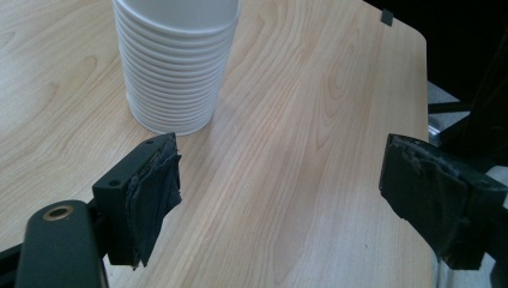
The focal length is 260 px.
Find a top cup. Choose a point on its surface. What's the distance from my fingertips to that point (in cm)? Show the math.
Where the fingertips would meet: at (277, 148), depth ≈ 11.2 cm
Top cup: at (187, 16), depth ≈ 12.9 cm
Ahead = object depth - fingertip depth = 12.9 - 11.2 = 1.7 cm
Right of the fingertips ≈ -4.3 cm
Down from the fingertips ≈ -6.5 cm
Total distance = √(ahead² + right² + down²) = √(1.7² + (-4.3)² + (-6.5)²) = 8.0 cm
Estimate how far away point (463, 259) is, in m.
0.058
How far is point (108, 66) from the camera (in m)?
0.231
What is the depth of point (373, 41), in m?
0.389
